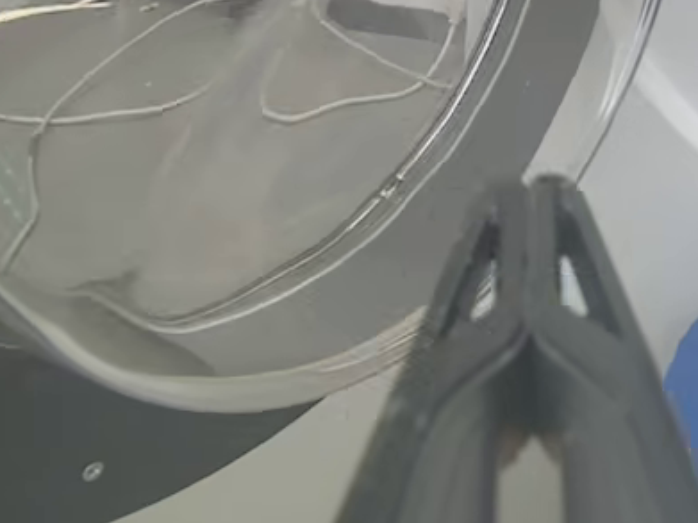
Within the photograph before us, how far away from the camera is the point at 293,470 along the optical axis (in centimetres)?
72.0

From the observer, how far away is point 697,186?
0.542m

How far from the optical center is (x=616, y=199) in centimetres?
57.4

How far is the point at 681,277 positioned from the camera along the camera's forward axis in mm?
594

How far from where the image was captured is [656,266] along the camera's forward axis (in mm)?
597
